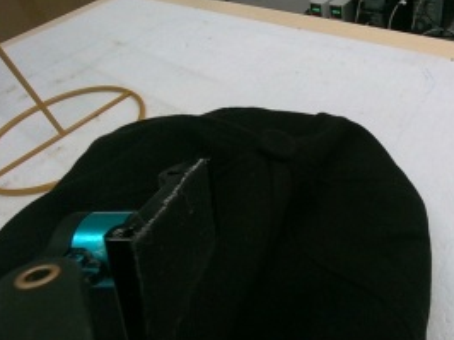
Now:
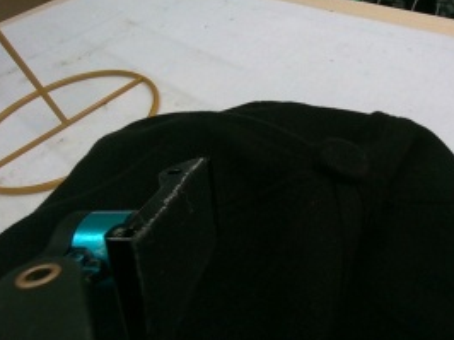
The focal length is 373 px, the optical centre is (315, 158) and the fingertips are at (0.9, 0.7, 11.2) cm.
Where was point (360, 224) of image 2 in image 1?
[290, 191]
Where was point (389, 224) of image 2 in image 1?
[321, 196]
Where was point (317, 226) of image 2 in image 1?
[256, 192]
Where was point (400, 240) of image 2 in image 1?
[329, 207]
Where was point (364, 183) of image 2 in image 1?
[293, 161]
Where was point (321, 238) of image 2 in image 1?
[259, 200]
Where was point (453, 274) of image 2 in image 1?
[369, 231]
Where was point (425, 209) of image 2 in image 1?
[351, 184]
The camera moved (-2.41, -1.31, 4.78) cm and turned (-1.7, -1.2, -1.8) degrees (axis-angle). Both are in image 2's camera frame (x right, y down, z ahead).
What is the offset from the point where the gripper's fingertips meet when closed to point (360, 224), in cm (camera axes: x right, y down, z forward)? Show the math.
Match in image 1: (290, 191)
Lens distortion: small
With the camera's turn undone = (290, 191) rotated by (1.7, 1.2, 1.8) degrees = (297, 179)
Shift in x = 297 - 360 = -63 px
Pixels from centre = 297 - 315 = -18 px
Depth = (focal length * move right - pixels from centre * move ahead) / shift = (373 * (-2.41) - (-18) * 4.78) / (-63) = (-898.93 - (-86.04)) / (-63) = -812.89 / (-63) = 12.9 cm
Right of the camera = (x - centre x) * depth / focal length = (360 - 315) * 12.9 / 373 = 1.6 cm
Down from the camera = (y - centre y) * depth / focal length = (224 - 158) * 12.9 / 373 = 2.3 cm
From the fingertips = (right, down, depth) - fingertips = (1.6, 2.3, 12.9) - (0.9, 0.7, 11.2) = (0.7, 1.6, 1.7) cm
If I closed now, would that point be between the fingertips? no
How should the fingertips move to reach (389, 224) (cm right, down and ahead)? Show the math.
Match in image 1: (321, 196)
Lens distortion: small
With the camera's turn undone = (321, 196) rotated by (1.7, 1.2, 1.8) degrees = (328, 185)
Shift in x = 328 - 389 = -61 px
Pixels from centre = 328 - 315 = 13 px
Depth = (focal length * move right - pixels from centre * move ahead) / shift = (373 * (-2.41) - 13 * 4.78) / (-61) = (-898.93 - 62.14) / (-61) = -961.07 / (-61) = 15.8 cm
Right of the camera = (x - centre x) * depth / focal length = (389 - 315) * 15.8 / 373 = 3.1 cm
Down from the camera = (y - centre y) * depth / focal length = (224 - 158) * 15.8 / 373 = 2.8 cm
From the fingertips = (right, down, depth) - fingertips = (3.1, 2.8, 15.8) - (0.9, 0.7, 11.2) = (2.2, 2.1, 4.6) cm
If I closed now, would that point be between the fingertips? no
